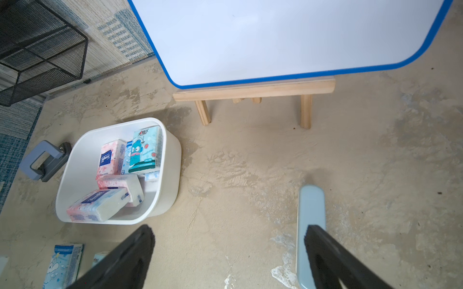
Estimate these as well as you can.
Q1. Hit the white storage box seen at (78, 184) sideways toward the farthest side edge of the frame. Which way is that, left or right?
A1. right

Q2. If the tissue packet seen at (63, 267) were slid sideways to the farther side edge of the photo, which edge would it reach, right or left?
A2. right

